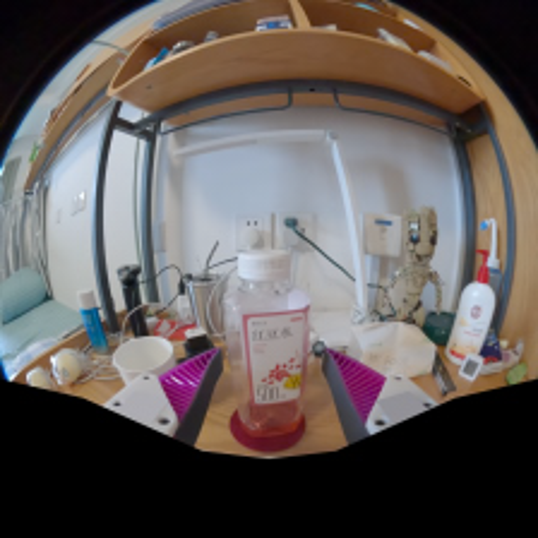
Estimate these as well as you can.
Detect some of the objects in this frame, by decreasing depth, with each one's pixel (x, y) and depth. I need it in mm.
- metal cup: [200, 287]; 348 mm
- black electric shaver: [128, 275]; 322 mm
- white desk lamp: [294, 135]; 320 mm
- robot figurine: [419, 226]; 259 mm
- white plastic bag: [387, 349]; 240 mm
- white bowl: [142, 354]; 210 mm
- red round coaster: [284, 440]; 163 mm
- clear plastic bottle: [265, 318]; 139 mm

